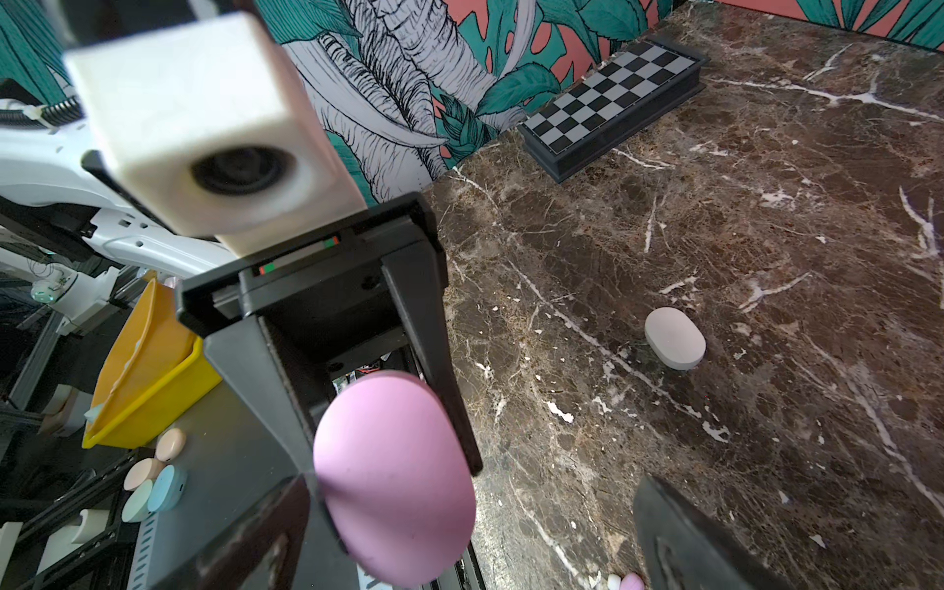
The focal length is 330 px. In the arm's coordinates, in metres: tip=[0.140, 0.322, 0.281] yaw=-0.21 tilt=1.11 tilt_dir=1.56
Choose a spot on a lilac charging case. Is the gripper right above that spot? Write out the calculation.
Lilac charging case: pixel (391, 468)
Spot straight below the gripper: (468, 496)
Offset right in the picture ≈ -0.018 m
Offset up in the picture ≈ 0.005 m
Picture right, in the arm's axes = (cos(yaw), sin(yaw)) = (cos(-0.21), sin(-0.21)) = (0.978, -0.208)
Picture up, in the arm's axes = (-sin(yaw), cos(yaw)) = (0.208, 0.978)
Move = offset right × picture right + offset up × picture up = -0.018 × (0.978, -0.208) + 0.005 × (0.208, 0.978) = (-0.017, 0.009) m
Target = tip + move = (0.140, 0.322) + (-0.017, 0.009) = (0.123, 0.331) m
Length of the move = √((-0.017)² + 0.009²) = 0.019 m
Lined up (within 0.02 m)? 0.019 < 0.02, so yes
